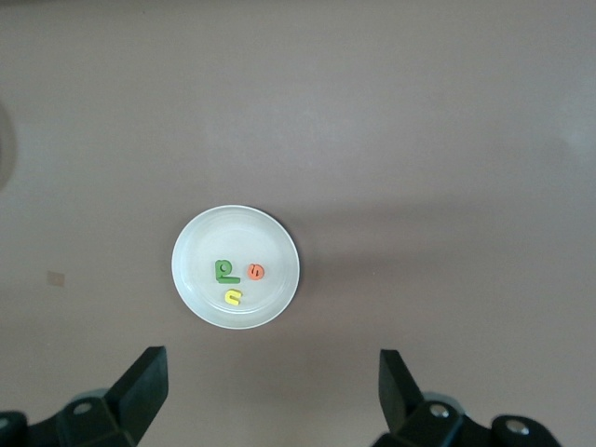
Is the surface at 415,276 more than 40 inches from where the picture was taken?
Answer: No.
Quick check: how far is the beige plate at pixel 196,252 from the surface at 415,276? Give it in inches. Don't use digits.
Answer: Fourteen inches.
From the camera, how far is the beige plate at pixel 196,252? Give it in inches. Don't use digits.
Answer: Twenty-three inches.
Is the gap between the camera and the surface at 31,426 smaller than 2 inches?
Answer: No.
depth from camera for the surface at 104,75
Give it in inches. Don't use digits.
Answer: Twenty-two inches.
